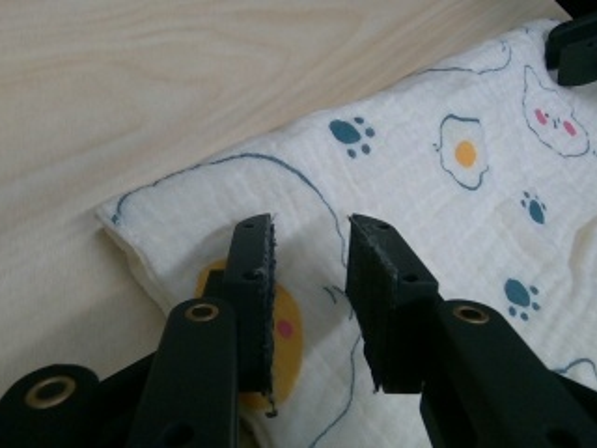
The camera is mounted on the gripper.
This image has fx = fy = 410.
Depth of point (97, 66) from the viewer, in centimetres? 12.3
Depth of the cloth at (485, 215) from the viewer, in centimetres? 17.2
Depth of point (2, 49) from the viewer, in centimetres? 11.2
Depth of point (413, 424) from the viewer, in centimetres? 9.8
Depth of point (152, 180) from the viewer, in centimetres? 10.6
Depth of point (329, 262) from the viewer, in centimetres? 10.9
